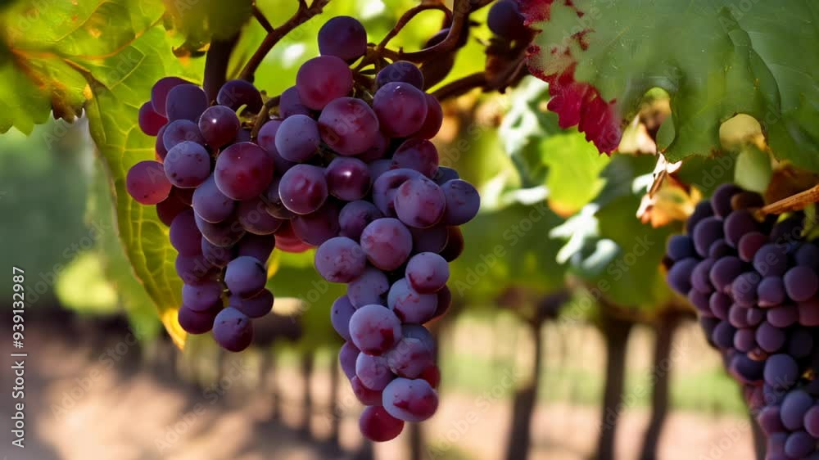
Let's figure out how wide the grape bunch at (323, 203) is. Round it. -> Approx. 12 centimetres
Where along the depth axis is the grape bunch at (323, 203), counting from the camera? Round it. -> Approx. 43 centimetres
Does a 4.5 centimetres opening suffice to grasp the purple grape at (243, 171) across its width? (yes/no) -> Yes
